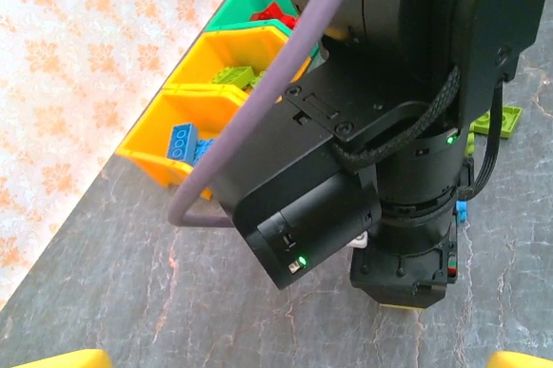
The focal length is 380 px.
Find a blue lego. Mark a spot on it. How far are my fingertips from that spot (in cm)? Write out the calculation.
Where the fingertips would meet: pixel (297, 367), depth ~ 9.4 cm
Blue lego: pixel (184, 138), depth ~ 51.4 cm
Forward = object depth - fingertip depth = 51.4 - 9.4 = 42.0 cm
Right of the fingertips ~ -15.0 cm
Down from the fingertips ~ -16.0 cm
Total distance = sqrt(forward**2 + right**2 + down**2) = sqrt(42.0**2 + (-15.0)**2 + (-16.0)**2) = 47.4 cm
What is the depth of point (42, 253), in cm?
60.0
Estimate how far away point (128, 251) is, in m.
0.519
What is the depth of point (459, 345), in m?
0.304
